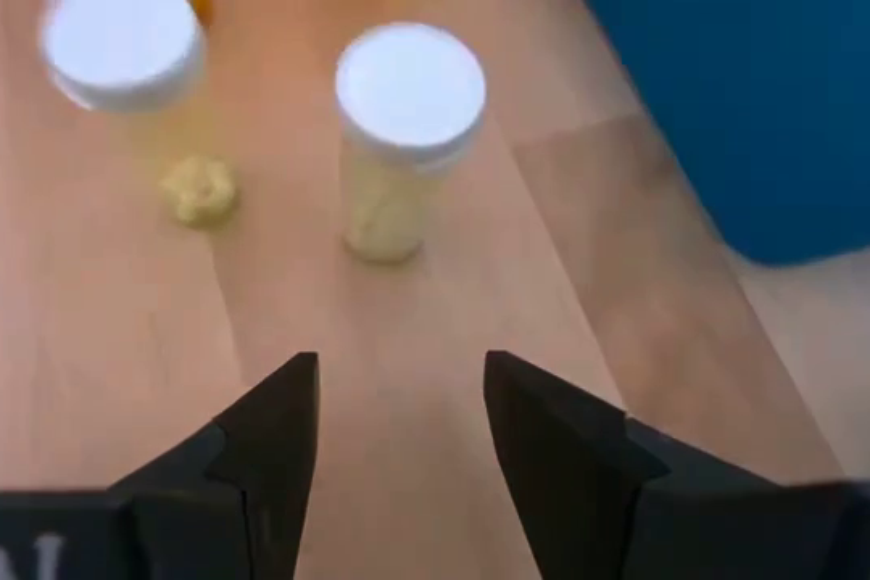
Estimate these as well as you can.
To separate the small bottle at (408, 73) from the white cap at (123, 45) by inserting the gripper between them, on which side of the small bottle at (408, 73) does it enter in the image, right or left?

Left

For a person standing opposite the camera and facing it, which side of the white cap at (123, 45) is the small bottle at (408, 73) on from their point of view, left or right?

Left

